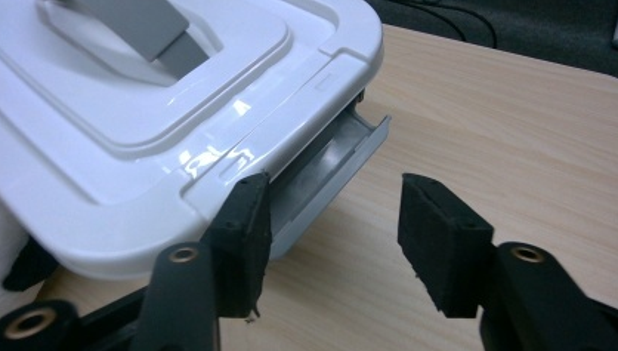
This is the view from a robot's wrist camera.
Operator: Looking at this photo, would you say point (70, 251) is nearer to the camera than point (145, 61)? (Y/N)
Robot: Y
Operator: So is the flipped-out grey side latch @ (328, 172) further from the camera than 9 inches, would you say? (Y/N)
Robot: N
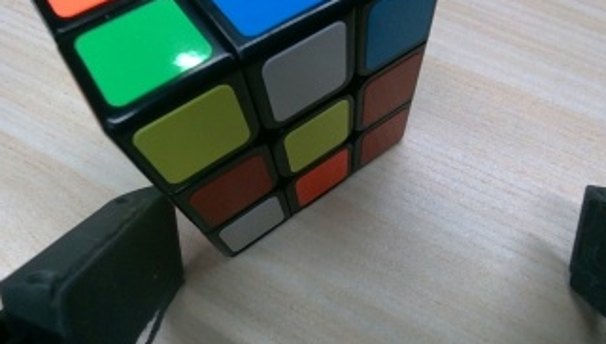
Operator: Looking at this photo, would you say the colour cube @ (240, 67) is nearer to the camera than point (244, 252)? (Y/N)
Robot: Y
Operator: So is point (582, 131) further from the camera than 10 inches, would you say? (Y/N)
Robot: N
